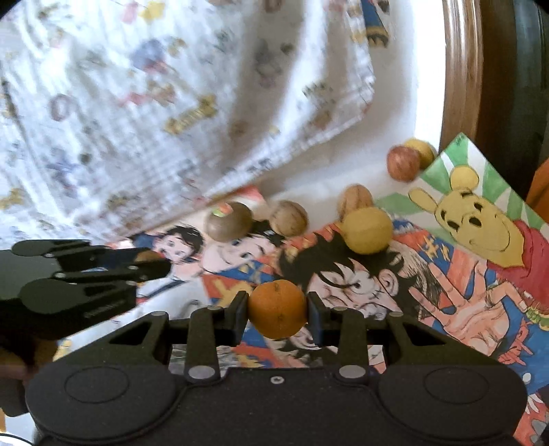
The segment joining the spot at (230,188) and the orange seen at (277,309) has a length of 10.9 inches.
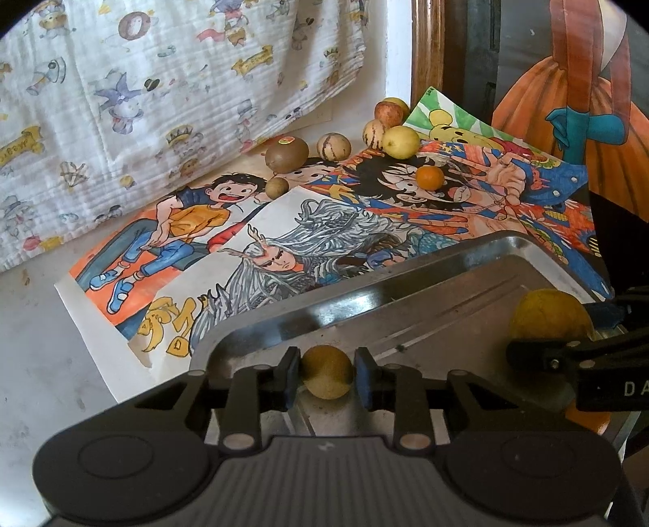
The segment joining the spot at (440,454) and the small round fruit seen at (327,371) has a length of 3.5 inches.
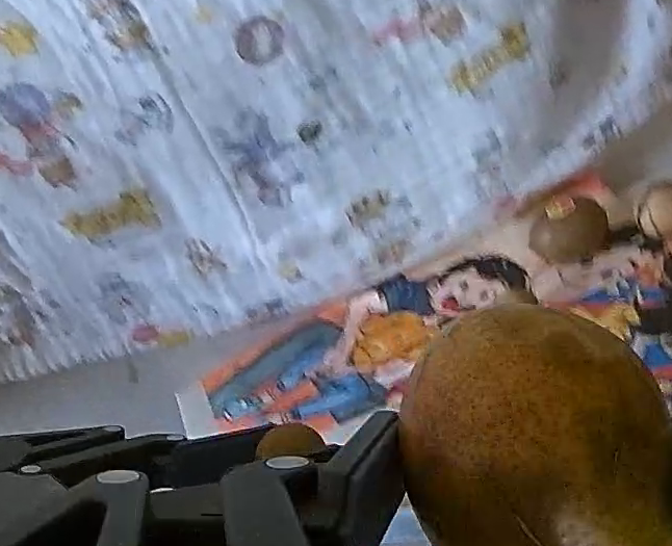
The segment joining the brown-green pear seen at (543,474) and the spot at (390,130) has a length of 19.0 inches.
